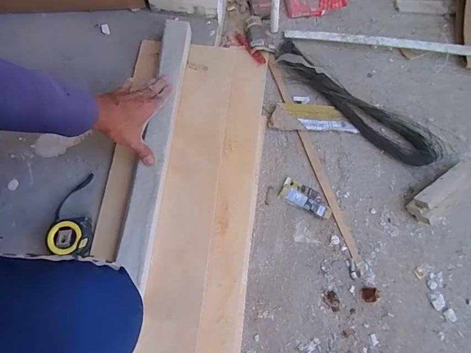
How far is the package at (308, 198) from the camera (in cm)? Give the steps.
Edge pixels: (281, 187), (331, 212)
Real size: about 12.3 cm
Size in the image = sqrt((331 - 281)^2 + (212 - 187)^2) = 56 px
Focal length: about 320 px
Distance = focal length * real size / size in the image = 320 * 12.3 / 56 = 70.3 cm
